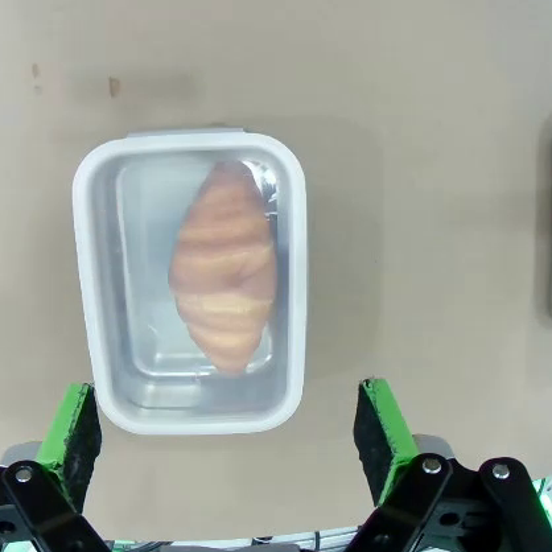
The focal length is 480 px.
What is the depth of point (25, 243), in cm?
33.6
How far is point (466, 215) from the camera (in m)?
0.325
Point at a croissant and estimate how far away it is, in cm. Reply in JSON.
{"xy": [225, 255], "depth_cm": 29.1}
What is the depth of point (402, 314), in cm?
34.7
